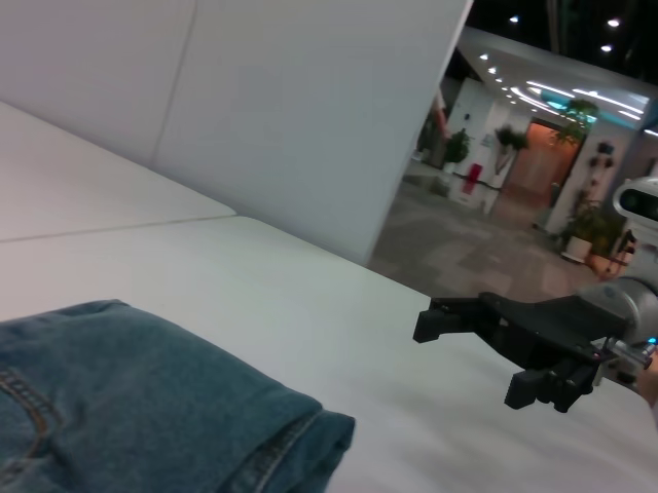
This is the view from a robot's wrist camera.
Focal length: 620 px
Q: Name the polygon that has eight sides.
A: An octagon
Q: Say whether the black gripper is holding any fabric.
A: No, the black gripper isn't holding any fabric.
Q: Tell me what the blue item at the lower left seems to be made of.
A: It seems to be made of denim.
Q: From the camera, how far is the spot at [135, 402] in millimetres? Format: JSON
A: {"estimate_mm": 318}
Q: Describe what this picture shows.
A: A folded piece of blue denim lies on a white table beside a pale upright panel, with a black robotic gripper at the right and a lit indoor area with plants in the background.
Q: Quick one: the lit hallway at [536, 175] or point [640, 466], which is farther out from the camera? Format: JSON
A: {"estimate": "lit hallway at [536, 175]"}
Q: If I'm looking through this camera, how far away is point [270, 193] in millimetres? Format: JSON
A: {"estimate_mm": 943}
